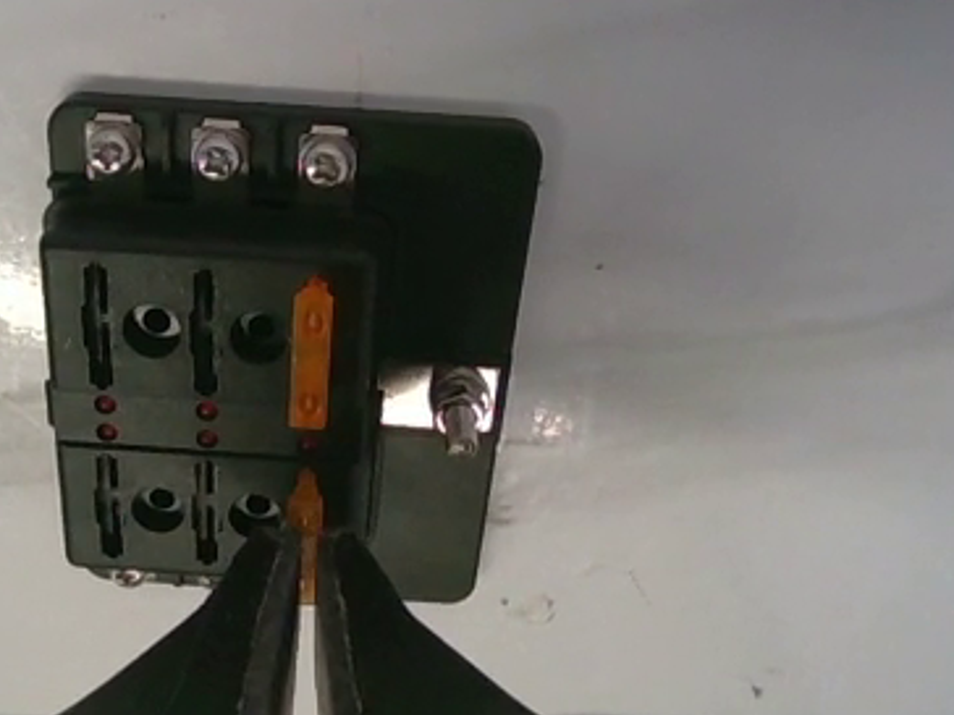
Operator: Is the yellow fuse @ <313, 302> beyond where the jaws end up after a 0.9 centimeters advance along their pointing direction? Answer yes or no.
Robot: yes
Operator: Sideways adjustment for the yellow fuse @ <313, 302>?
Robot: 0.4 centimeters to the right
